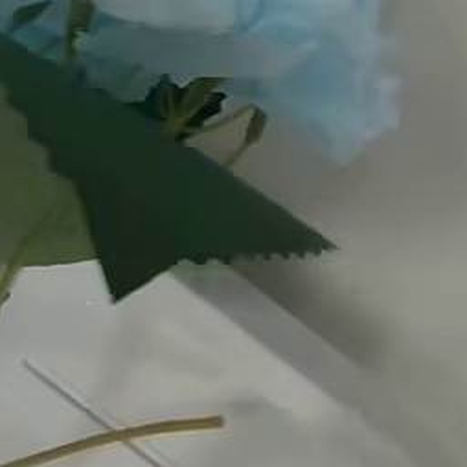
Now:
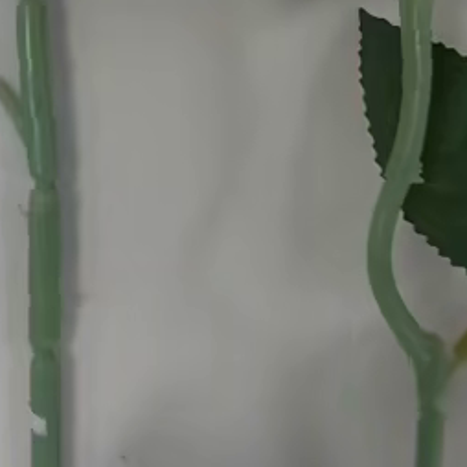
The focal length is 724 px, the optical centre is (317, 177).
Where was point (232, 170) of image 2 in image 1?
out of view
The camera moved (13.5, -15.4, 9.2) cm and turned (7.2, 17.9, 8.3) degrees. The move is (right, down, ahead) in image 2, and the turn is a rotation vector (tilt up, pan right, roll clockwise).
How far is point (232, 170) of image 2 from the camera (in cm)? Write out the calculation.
Match in image 1: out of view, so can't triangulate
Depth by eye ≈ 14.4 cm
